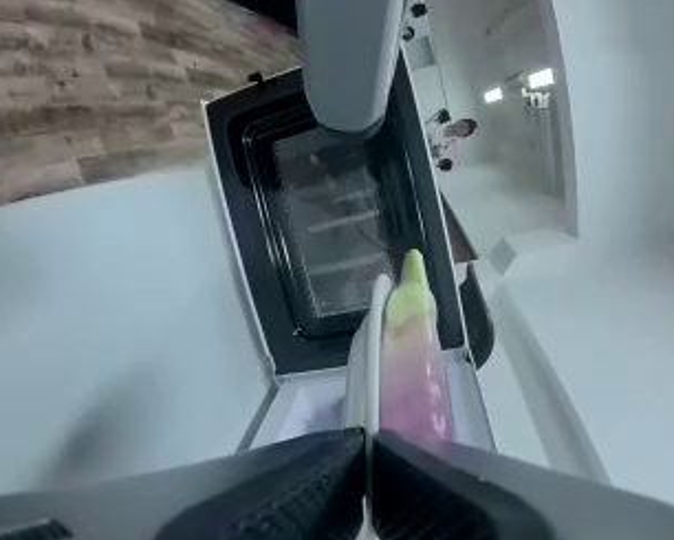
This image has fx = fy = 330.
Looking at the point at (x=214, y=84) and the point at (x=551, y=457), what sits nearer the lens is the point at (x=551, y=457).
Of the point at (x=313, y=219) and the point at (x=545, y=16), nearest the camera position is the point at (x=313, y=219).
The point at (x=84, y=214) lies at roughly 0.22 m from the camera.
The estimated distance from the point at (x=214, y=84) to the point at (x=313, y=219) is 2.00 m.
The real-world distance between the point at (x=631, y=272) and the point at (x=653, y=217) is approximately 0.63 m.
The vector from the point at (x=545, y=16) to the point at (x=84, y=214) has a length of 2.86 m.
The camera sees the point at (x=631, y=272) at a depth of 1.86 m.
